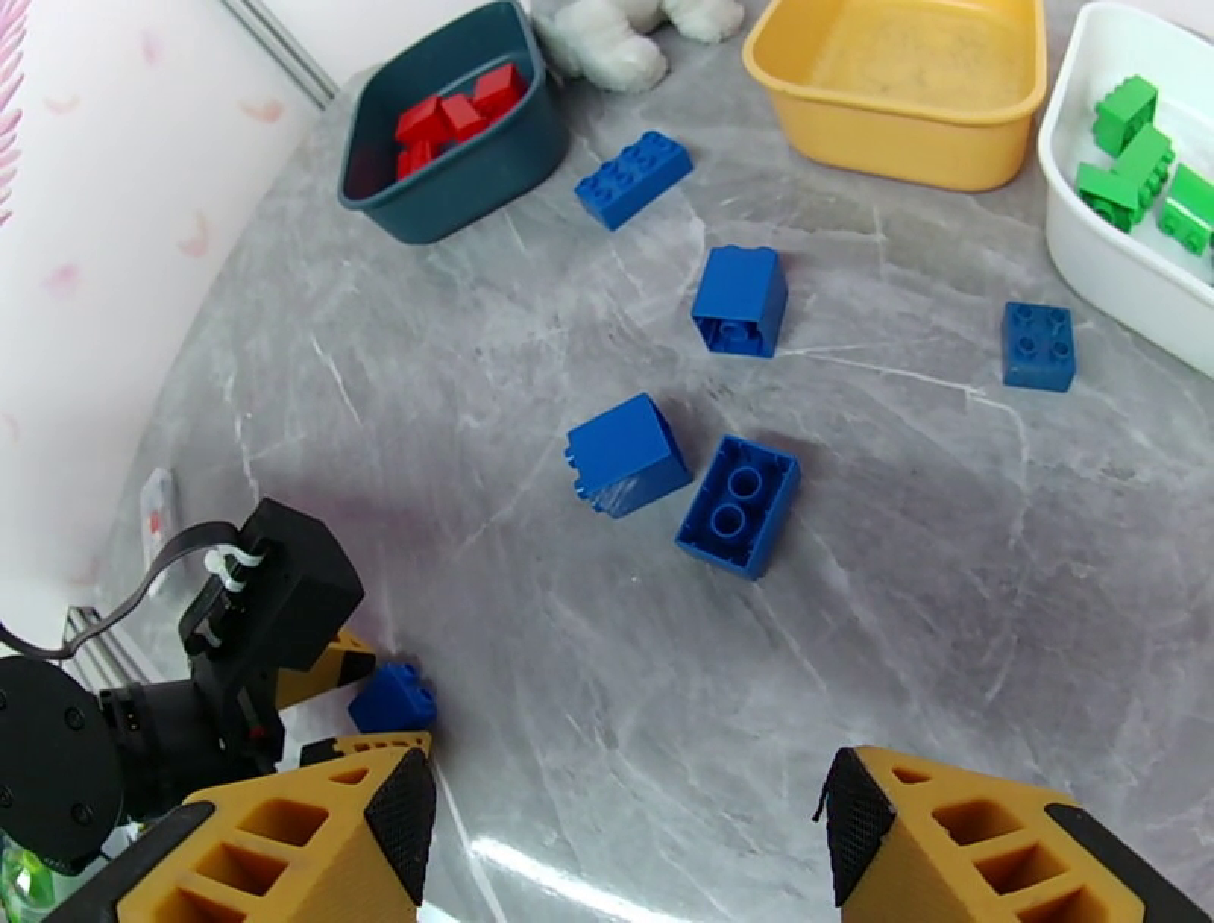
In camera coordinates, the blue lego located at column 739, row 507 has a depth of 24.1 centimetres.
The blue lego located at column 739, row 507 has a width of 3.6 centimetres.
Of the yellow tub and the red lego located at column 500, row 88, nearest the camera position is the yellow tub.
